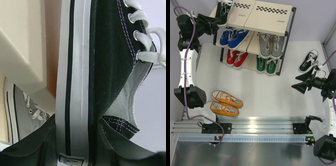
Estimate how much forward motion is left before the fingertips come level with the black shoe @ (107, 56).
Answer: 3.0 centimeters
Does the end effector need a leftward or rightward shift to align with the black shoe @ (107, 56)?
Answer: right
